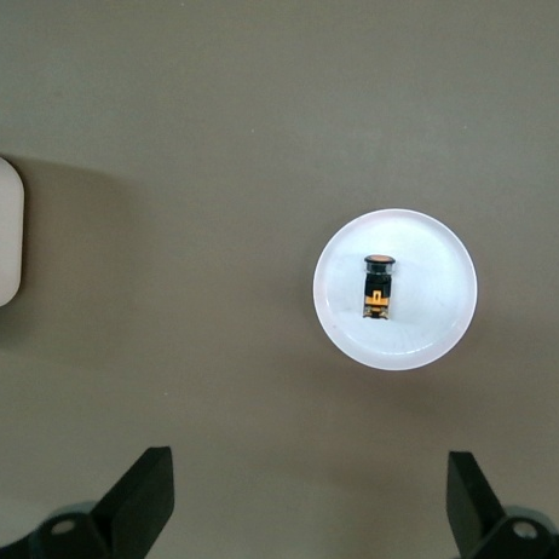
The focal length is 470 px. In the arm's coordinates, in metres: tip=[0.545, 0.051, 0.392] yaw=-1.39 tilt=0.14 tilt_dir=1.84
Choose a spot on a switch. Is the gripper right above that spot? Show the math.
Switch: at (375, 286)
Going straight down, the gripper lands at: (377, 304)
Error right in the image ≈ -0.002 m
Error up in the image ≈ 0.021 m
Image right, in the arm's axes = (cos(yaw), sin(yaw)) = (cos(-1.39), sin(-1.39)) = (0.180, -0.984)
Image up, in the arm's axes = (-sin(yaw), cos(yaw)) = (0.984, 0.180)
Move = error right × image right + error up × image up = -0.002 × (0.180, -0.984) + 0.021 × (0.984, 0.180) = (0.020, 0.006) m
Goal = tip + move = (0.545, 0.051) + (0.020, 0.006) = (0.565, 0.057) m
Length of the move = √(0.020² + 0.006²) = 0.021 m
Lined up (within 0.02 m)? 0.021 ≥ 0.02, so no
